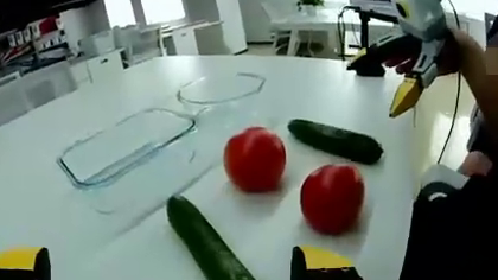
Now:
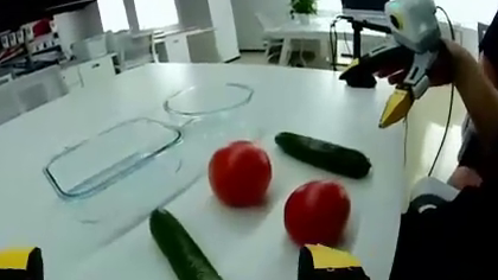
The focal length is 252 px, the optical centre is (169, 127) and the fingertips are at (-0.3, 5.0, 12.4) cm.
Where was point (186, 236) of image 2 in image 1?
[204, 222]
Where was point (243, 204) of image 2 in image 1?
[259, 189]
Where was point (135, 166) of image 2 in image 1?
[150, 155]
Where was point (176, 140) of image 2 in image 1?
[189, 129]
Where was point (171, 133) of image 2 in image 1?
[185, 122]
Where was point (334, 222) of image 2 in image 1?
[349, 206]
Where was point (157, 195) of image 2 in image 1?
[172, 183]
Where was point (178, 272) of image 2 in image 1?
[197, 257]
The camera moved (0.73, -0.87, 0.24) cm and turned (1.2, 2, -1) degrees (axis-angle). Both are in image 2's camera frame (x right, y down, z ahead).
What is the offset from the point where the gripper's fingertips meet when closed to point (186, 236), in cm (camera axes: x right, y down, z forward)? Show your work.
Same point in image 1: (204, 222)
Lens distortion: small
Without the rotation = (204, 222) rotated by (-1.2, -2, 1) degrees = (194, 228)
Parallax in x = 194 - 186 = 8 px, too small to triangulate
Estimated depth ≈ 21.9 cm
Right of the camera ≈ 1.5 cm
Down from the camera ≈ 10.1 cm
From the fingertips = (right, down, depth) - fingertips = (1.5, 10.1, 21.9) - (-0.3, 5.0, 12.4) = (1.8, 5.1, 9.5) cm
Would the fingertips close on that exact spot? no
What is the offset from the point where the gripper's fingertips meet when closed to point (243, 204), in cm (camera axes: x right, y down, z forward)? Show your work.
Same point in image 1: (259, 189)
Lens distortion: small
Without the rotation = (259, 189) rotated by (-1.2, -2, 1) degrees = (249, 195)
Parallax in y = 195 - 204 = -9 px, too small to triangulate
Estimated depth ≈ 26.6 cm
Right of the camera ≈ 8.3 cm
Down from the camera ≈ 8.7 cm
From the fingertips = (right, down, depth) - fingertips = (8.3, 8.7, 26.6) - (-0.3, 5.0, 12.4) = (8.6, 3.7, 14.2) cm
Would the fingertips close on that exact spot? no
